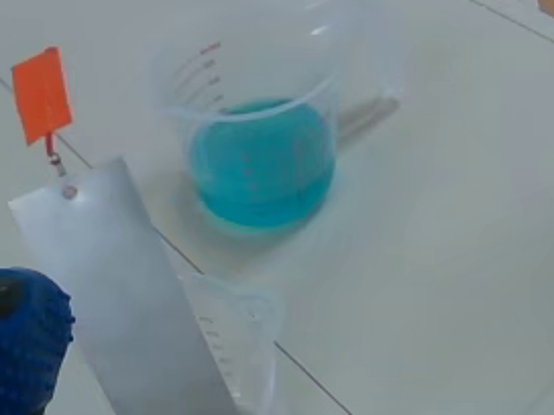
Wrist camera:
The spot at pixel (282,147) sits 39.5 centimeters from the camera.
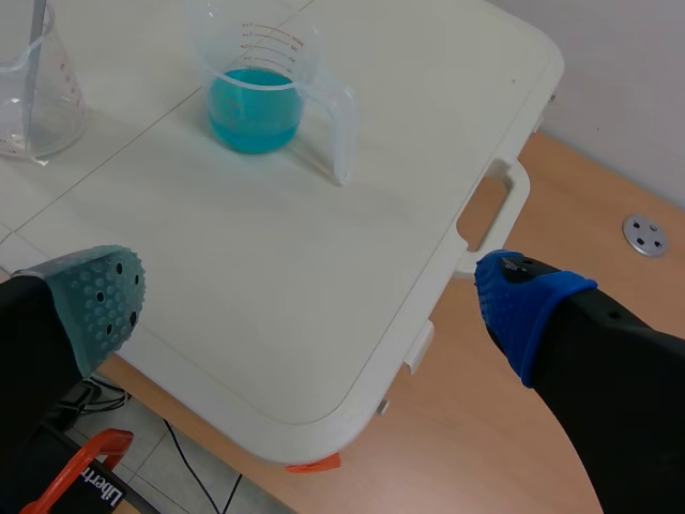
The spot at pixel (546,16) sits 60.6 centimeters from the camera.
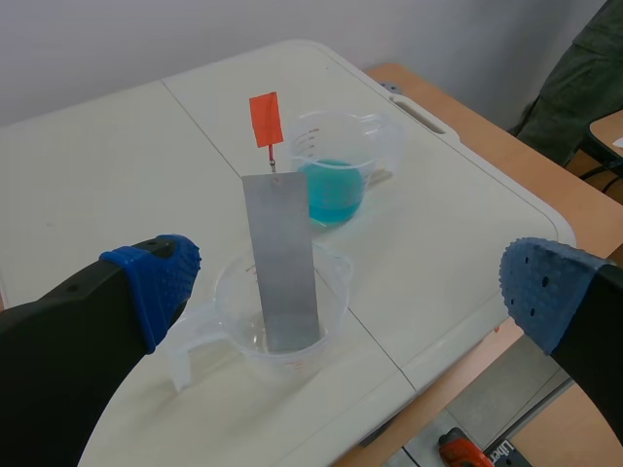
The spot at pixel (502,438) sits 48.9 centimeters from the camera.
